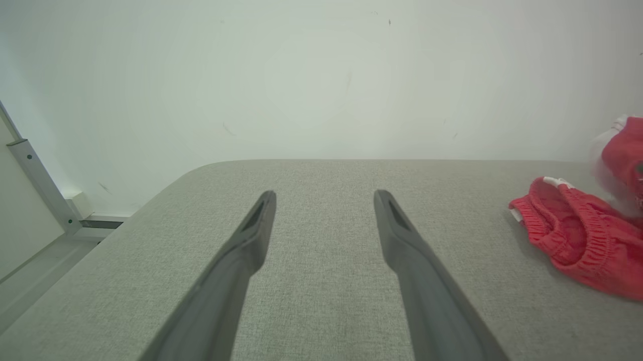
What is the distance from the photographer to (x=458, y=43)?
53.1 centimetres

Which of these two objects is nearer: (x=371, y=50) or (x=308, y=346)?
(x=308, y=346)

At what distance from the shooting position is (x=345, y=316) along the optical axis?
20.9 cm

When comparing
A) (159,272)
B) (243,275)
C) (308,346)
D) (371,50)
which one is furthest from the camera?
(371,50)

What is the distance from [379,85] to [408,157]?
207mm

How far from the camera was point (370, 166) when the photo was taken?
0.446 metres

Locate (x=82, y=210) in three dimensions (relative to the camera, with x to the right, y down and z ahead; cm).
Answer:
(-85.2, 7.2, 82.3)

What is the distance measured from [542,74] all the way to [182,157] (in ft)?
3.191

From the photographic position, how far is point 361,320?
20.6cm

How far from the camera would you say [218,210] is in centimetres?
35.0

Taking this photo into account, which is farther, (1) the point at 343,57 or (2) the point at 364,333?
(1) the point at 343,57

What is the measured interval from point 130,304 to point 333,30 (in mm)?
607

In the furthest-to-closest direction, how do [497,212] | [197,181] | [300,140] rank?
1. [300,140]
2. [197,181]
3. [497,212]

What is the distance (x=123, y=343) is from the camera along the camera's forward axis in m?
0.195

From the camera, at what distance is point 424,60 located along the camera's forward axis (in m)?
0.554

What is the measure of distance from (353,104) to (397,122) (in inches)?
4.79

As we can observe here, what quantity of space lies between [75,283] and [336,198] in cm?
32.4

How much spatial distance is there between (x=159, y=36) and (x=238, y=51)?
20.2 centimetres

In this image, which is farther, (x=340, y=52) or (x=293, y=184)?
(x=340, y=52)

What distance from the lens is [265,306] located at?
219 mm

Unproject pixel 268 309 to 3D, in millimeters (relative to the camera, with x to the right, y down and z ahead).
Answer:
(-49, 107, 217)

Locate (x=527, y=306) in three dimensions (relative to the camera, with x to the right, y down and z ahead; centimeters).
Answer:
(18.0, 10.2, 20.4)

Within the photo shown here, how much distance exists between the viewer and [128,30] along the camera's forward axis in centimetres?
57.5
